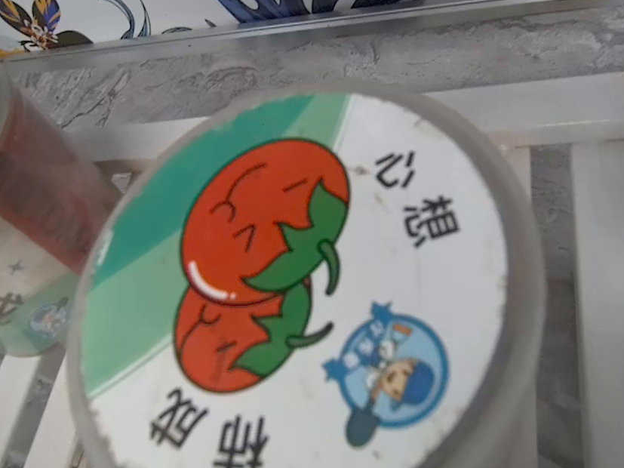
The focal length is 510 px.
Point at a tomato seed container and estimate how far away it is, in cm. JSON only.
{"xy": [309, 321], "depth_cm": 9.3}
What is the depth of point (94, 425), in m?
0.096
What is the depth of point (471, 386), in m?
0.079
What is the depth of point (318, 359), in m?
0.089
